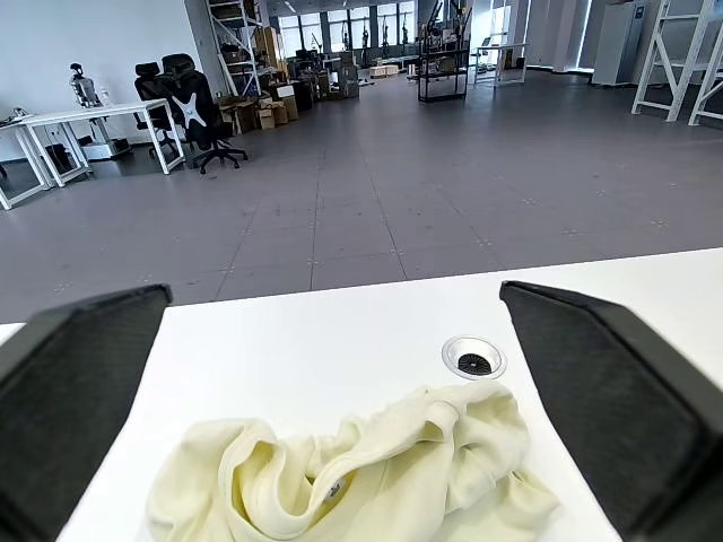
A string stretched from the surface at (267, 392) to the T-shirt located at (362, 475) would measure 14 centimetres.
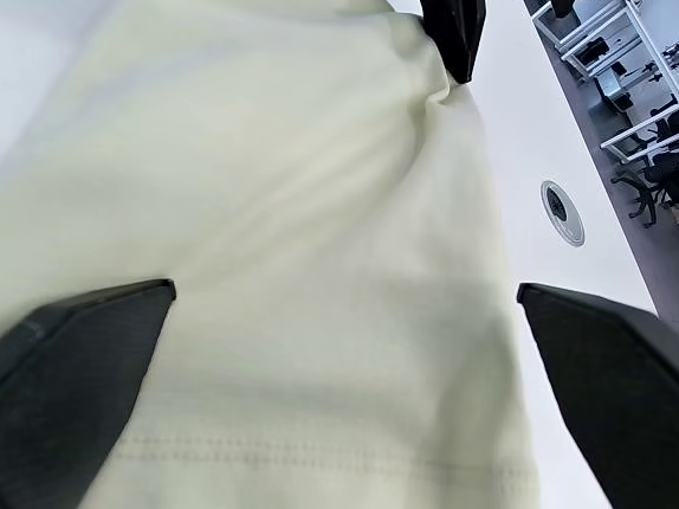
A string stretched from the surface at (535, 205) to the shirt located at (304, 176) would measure 21 centimetres.
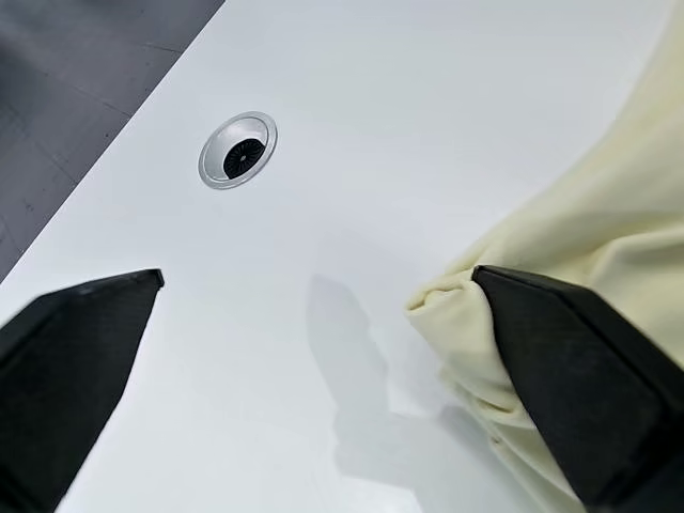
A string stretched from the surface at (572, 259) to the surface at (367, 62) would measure 18 centimetres.
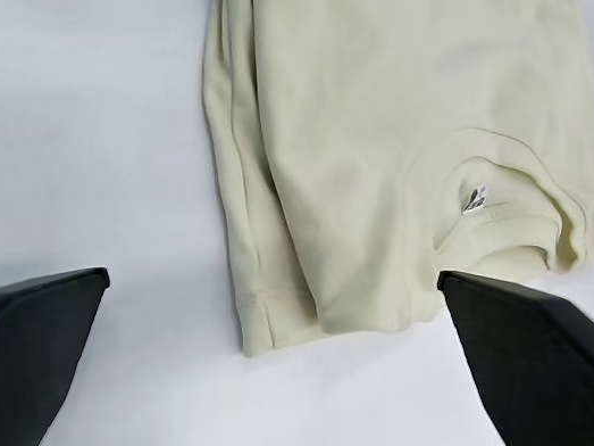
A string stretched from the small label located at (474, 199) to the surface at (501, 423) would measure 13 centimetres.
